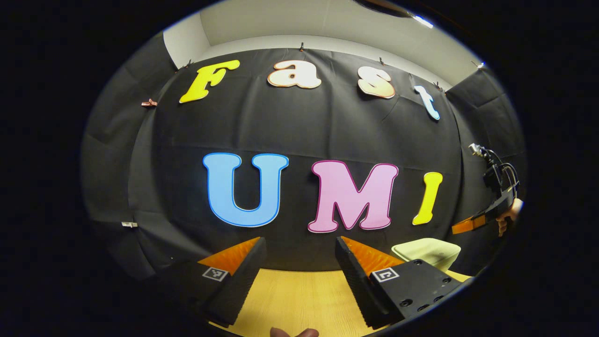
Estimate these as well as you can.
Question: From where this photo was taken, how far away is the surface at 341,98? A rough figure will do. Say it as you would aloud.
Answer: fifty-eight centimetres

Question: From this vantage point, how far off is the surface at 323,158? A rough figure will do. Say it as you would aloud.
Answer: fifty-three centimetres

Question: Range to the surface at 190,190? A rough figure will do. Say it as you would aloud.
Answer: forty-nine centimetres

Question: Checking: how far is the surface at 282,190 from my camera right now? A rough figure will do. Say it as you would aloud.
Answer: fifty-one centimetres

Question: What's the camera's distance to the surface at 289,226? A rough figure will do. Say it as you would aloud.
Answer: fifty-three centimetres

